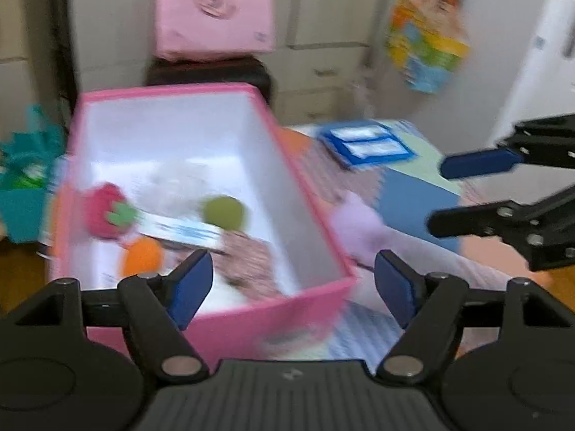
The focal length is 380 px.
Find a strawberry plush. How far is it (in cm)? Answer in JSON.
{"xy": [109, 208], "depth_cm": 33.9}
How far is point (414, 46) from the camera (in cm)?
103.6
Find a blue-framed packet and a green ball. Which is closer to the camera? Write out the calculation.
Blue-framed packet: pixel (367, 147), depth: about 54.0 cm
Green ball: pixel (226, 212), depth: about 39.0 cm
Depths: 39.0 < 54.0
Closer: green ball
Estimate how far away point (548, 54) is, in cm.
80.4
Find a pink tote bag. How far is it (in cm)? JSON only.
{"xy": [215, 8], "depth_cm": 93.1}
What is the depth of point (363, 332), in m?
0.335
